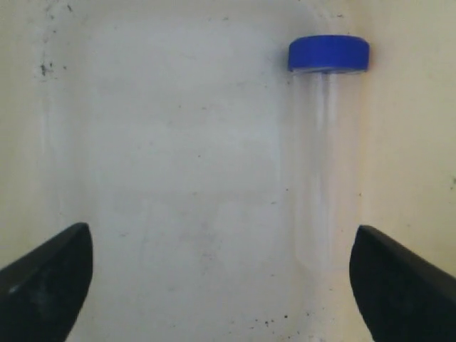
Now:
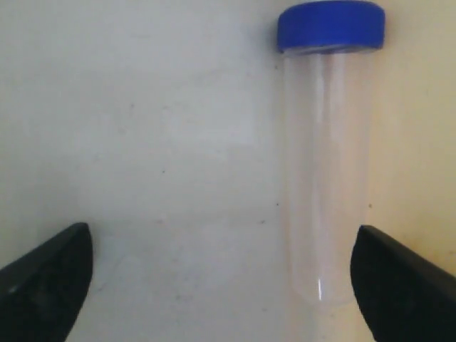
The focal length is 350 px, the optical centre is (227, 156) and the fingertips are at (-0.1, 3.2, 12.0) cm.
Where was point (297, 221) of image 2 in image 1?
[303, 203]
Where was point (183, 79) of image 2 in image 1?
[217, 89]
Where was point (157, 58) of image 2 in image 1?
[198, 73]
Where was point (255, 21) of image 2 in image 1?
[272, 46]
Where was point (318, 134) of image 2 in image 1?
[320, 136]
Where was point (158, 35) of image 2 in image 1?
[200, 57]
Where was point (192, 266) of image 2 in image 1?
[216, 232]
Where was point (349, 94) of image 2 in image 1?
[344, 105]
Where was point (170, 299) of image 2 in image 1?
[198, 256]
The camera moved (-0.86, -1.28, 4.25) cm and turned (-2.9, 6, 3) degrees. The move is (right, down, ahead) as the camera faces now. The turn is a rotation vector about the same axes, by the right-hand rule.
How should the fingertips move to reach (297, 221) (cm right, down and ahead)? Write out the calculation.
Same point in image 1: (303, 203)
Lens distortion: small
Without the rotation = (303, 203) rotated by (2.9, -6, -3) degrees = (267, 181)
Parallax in y = 181 - 221 = -40 px
Pixels from centre = 181 - 156 = 25 px
Depth = (focal length · move down - pixels from centre · move ahead) / parallax = (350 · (-1.28) - 25 · 4.25) / (-40) = (-448 - 106.25) / (-40) = -554.25 / (-40) = 13.9 cm
Right of the camera = (x - centre x) · depth / focal length = (297 - 227) · 13.9 / 350 = 2.8 cm
Down from the camera = (y - centre y) · depth / focal length = (221 - 156) · 13.9 / 350 = 2.6 cm
Offset = (right, down, depth) - fingertips = (2.8, 2.6, 13.9) - (-0.1, 3.2, 12.0) = (2.9, -0.6, 1.9) cm
Would closing now pinch that exact spot? no
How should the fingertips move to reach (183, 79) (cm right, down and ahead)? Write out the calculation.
Same point in image 1: (217, 89)
Lens distortion: small
Without the rotation = (217, 89) rotated by (2.9, -6, -3) degrees = (176, 71)
Parallax in y = 71 - 79 = -8 px, too small to triangulate
Estimated depth ≈ 12.3 cm
Right of the camera = (x - centre x) · depth / focal length = (183 - 227) · 12.3 / 350 = -1.5 cm
Down from the camera = (y - centre y) · depth / focal length = (79 - 156) · 12.3 / 350 = -2.7 cm
Offset = (right, down, depth) - fingertips = (-1.5, -2.7, 12.3) - (-0.1, 3.2, 12.0) = (-1.4, -5.9, 0.3) cm
Would closing now pinch that exact spot? no
